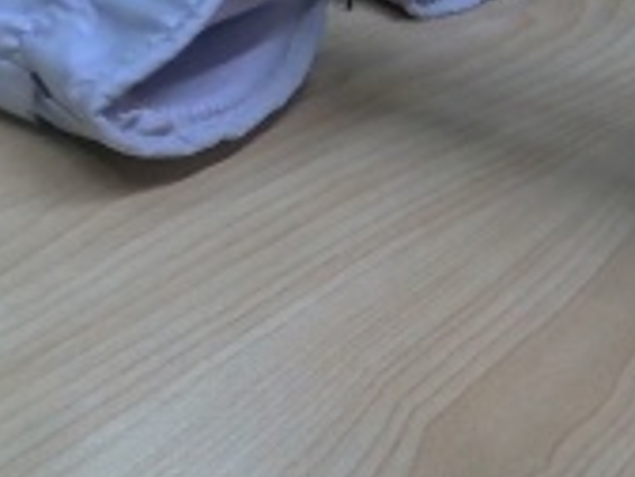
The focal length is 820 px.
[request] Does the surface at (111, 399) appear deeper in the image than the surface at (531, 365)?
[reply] nope
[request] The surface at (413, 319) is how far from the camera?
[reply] approx. 207 mm
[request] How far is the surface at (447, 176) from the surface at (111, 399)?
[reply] approx. 143 mm
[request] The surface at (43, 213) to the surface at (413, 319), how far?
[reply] approx. 102 mm
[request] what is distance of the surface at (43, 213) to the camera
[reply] approx. 216 mm
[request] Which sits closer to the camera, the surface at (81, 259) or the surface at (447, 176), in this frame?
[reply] the surface at (81, 259)
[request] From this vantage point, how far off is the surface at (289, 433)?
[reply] approx. 170 mm
